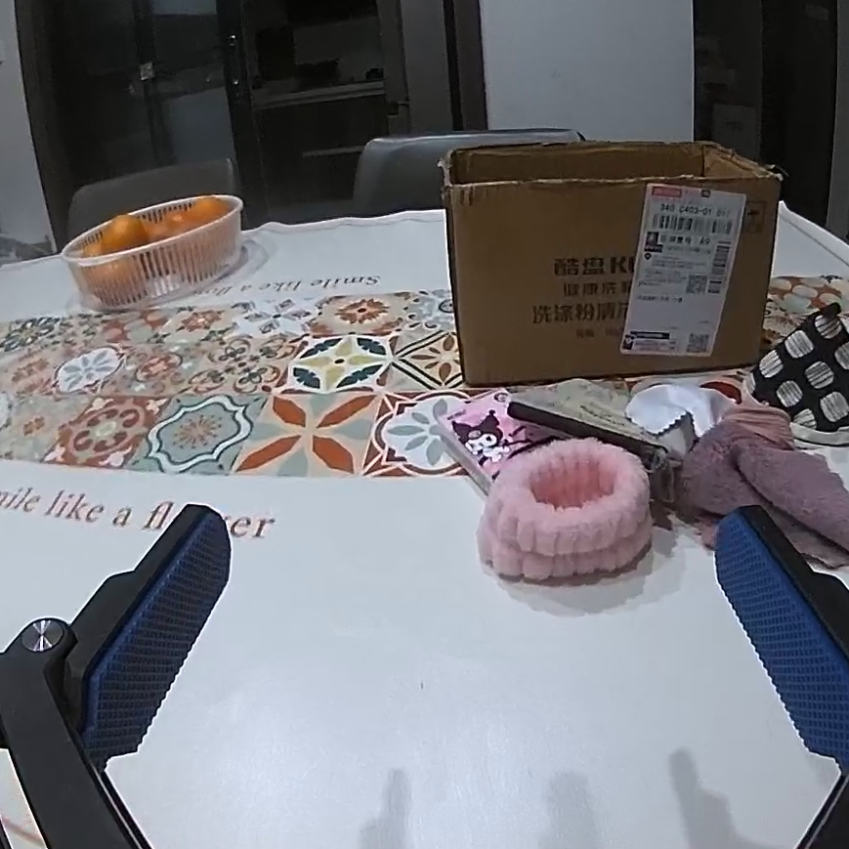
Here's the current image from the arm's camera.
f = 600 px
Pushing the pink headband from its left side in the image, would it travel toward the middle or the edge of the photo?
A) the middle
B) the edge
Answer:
B
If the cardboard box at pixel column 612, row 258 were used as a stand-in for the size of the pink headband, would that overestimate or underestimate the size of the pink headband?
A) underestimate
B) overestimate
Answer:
B
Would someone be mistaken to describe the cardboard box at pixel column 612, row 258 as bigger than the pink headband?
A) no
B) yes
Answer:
A
